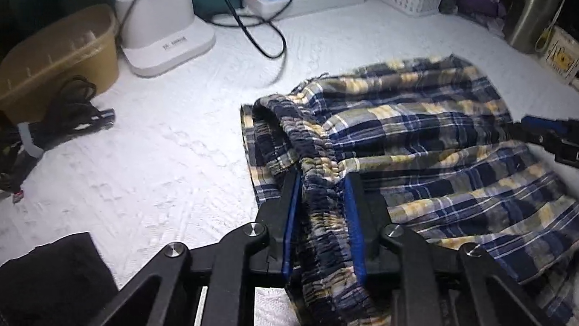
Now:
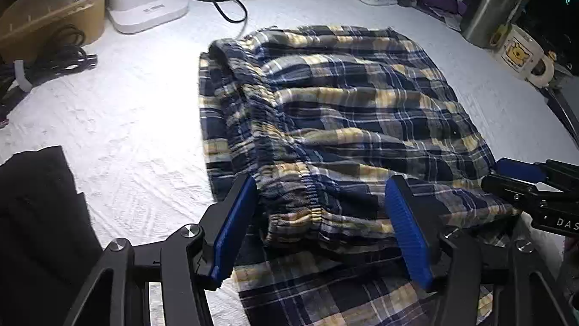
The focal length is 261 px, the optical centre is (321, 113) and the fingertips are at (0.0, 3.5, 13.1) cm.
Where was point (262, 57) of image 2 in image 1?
[320, 111]
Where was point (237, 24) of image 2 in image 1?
[276, 59]
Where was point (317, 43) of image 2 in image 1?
[379, 86]
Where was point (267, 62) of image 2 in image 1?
[328, 117]
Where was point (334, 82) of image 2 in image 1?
[406, 142]
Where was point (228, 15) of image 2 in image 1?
[264, 47]
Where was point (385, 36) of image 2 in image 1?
[451, 68]
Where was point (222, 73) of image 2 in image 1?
[273, 139]
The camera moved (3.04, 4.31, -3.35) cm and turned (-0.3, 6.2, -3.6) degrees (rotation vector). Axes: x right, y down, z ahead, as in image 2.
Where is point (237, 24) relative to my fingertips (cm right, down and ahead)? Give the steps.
Same point in image 1: (276, 59)
Lens distortion: too large to triangulate
Depth by eye ~ 29.3 cm
Right of the camera ~ -10.2 cm
Down from the camera ~ -10.8 cm
Offset = (right, down, depth) - fingertips = (-10.2, -10.8, 29.3) - (0.0, 3.5, 13.1) = (-10.2, -14.3, 16.2) cm
Would the fingertips close on that exact spot? no
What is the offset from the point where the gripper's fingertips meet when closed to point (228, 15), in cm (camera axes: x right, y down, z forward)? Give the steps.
Same point in image 1: (264, 47)
Lens distortion: too large to triangulate
Depth by eye ~ 30.2 cm
Right of the camera ~ -11.8 cm
Down from the camera ~ -12.5 cm
Offset = (right, down, depth) - fingertips = (-11.8, -12.5, 30.2) - (0.0, 3.5, 13.1) = (-11.8, -16.0, 17.1) cm
Would the fingertips close on that exact spot? no
